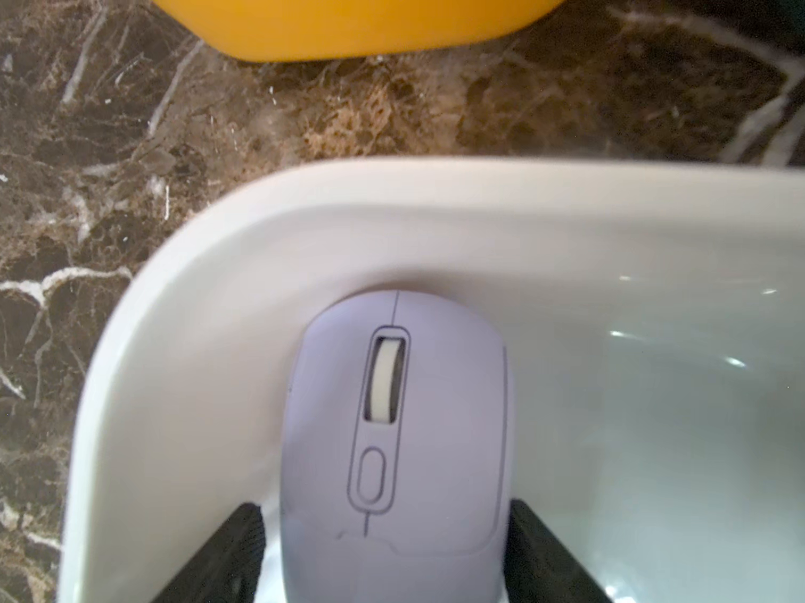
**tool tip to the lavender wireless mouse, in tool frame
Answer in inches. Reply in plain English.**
In gripper coordinates, the offset from the fingertips to the lavender wireless mouse is 0.1 inches to the right, 1.3 inches up and 0.0 inches back.

